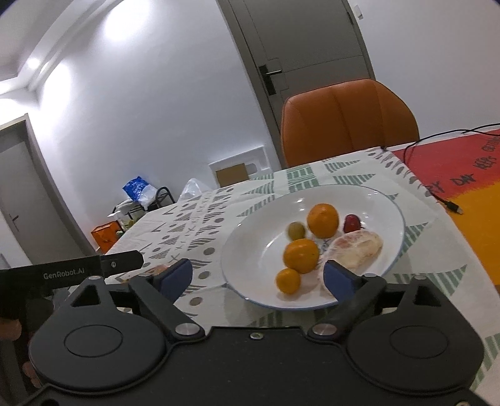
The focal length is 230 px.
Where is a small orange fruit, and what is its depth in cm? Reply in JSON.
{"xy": [323, 216], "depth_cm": 26.5}
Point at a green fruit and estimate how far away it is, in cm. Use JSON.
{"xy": [296, 231], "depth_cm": 28.1}
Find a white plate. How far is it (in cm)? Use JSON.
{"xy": [252, 251], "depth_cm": 28.9}
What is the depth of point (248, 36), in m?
1.337
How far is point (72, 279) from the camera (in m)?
0.129
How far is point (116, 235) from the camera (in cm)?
215.3
